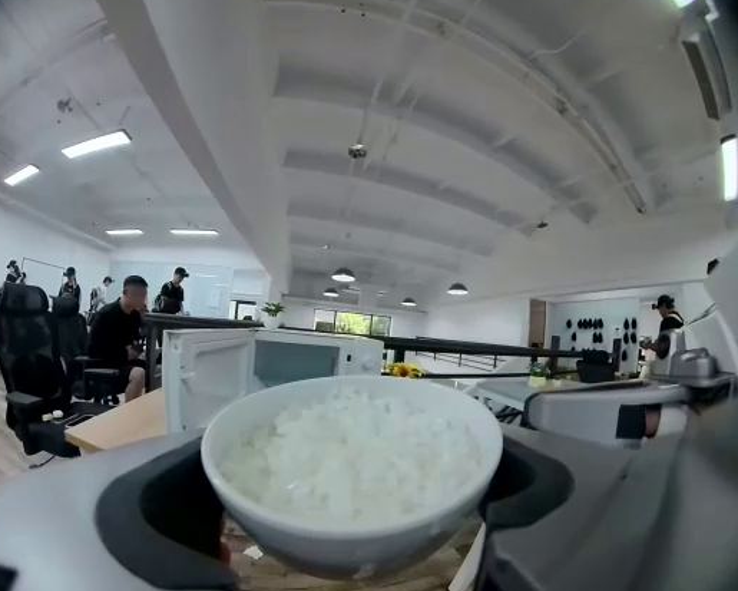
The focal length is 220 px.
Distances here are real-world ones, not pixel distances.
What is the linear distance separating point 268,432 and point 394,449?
0.208 feet

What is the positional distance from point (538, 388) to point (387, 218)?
4.386m

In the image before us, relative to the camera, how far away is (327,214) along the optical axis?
4660 mm

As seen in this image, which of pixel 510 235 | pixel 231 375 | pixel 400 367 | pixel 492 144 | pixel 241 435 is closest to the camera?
pixel 241 435

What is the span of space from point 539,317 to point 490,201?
148.86 inches

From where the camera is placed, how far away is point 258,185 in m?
2.448

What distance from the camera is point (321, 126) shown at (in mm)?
2638

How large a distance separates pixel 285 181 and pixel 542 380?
450.9 centimetres

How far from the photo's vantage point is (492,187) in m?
3.616

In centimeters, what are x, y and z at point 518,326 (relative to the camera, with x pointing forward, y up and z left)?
(539.7, -75.0, -414.1)

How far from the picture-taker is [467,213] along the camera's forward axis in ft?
14.486

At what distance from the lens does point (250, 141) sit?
184.2 centimetres

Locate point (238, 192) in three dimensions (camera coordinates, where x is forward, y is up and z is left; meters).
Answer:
(1.900, 1.077, 1.285)

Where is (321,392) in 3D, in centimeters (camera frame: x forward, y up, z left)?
(10.6, -5.2, 2.5)

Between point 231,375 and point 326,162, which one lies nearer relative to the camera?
point 231,375

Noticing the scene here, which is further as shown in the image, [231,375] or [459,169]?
[459,169]

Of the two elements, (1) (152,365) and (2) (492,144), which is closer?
(1) (152,365)

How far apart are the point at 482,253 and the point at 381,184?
346.6 centimetres

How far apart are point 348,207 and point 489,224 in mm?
3193

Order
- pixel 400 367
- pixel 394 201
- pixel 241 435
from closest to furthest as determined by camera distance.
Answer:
pixel 241 435 → pixel 400 367 → pixel 394 201

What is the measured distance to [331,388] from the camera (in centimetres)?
10.8

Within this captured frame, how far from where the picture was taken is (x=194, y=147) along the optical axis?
1.104 meters

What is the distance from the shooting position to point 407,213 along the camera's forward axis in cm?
460.2
